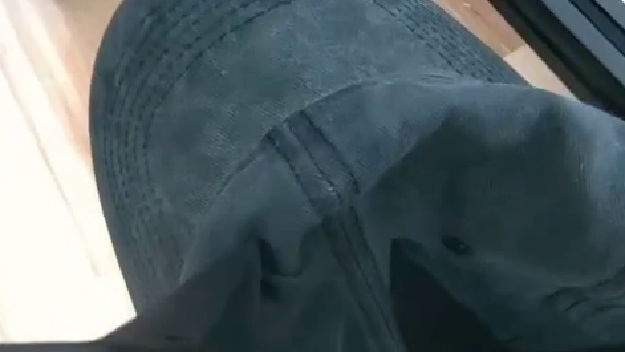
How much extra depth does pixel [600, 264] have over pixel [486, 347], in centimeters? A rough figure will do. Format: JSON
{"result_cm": 3}
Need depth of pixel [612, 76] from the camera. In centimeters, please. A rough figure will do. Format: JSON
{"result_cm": 15}
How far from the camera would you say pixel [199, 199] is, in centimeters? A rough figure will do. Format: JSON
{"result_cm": 12}
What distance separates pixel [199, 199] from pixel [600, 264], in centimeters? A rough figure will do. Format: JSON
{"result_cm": 10}
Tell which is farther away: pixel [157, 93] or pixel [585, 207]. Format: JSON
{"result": "pixel [157, 93]"}
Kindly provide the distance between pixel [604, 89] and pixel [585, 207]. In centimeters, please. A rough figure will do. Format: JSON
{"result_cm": 7}
